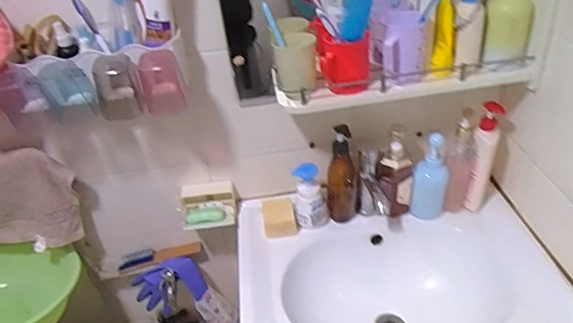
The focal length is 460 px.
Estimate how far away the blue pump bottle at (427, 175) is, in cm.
101.4
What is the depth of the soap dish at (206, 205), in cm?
105.8
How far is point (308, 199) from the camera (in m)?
0.99
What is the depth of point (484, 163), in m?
0.96
